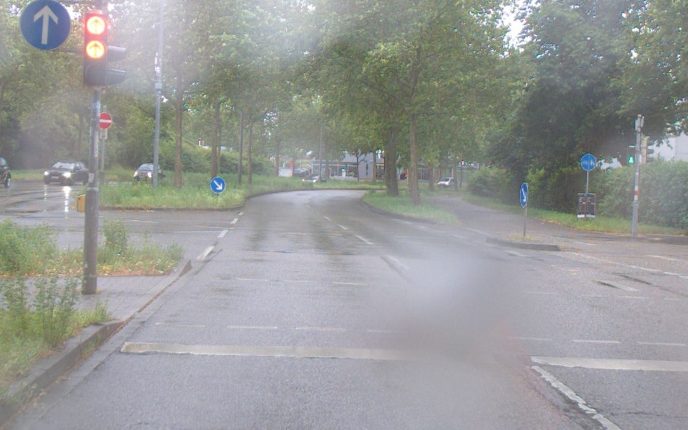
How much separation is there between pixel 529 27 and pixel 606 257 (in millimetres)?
28655

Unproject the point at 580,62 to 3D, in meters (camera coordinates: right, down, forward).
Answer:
(11.52, -7.06, 48.28)

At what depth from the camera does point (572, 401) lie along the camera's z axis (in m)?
7.29

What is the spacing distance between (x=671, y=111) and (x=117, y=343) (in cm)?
4408

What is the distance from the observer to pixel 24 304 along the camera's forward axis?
7899 mm

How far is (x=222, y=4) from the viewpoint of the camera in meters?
44.5

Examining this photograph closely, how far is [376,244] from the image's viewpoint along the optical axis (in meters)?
22.1

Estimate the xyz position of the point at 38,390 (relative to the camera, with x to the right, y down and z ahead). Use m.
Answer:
(-1.89, 1.03, 6.21)

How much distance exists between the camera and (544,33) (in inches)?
1852

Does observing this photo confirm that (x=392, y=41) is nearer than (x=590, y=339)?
No

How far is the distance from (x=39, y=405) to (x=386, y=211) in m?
37.8

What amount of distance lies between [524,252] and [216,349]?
46.3ft

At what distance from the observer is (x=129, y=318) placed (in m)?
10.2

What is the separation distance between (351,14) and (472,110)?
10680 mm

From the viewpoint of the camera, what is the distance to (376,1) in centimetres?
4321

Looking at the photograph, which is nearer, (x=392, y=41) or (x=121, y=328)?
(x=121, y=328)

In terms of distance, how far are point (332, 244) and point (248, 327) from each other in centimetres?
1136

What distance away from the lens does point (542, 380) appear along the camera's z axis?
7965 mm

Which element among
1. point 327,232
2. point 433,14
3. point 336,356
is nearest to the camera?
point 336,356

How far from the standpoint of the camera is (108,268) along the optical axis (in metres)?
14.0

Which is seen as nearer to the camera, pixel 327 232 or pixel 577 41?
pixel 327 232

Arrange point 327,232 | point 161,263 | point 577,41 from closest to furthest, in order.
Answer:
point 161,263, point 327,232, point 577,41

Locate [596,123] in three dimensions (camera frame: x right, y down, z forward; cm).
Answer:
(1241, -433, 4899)
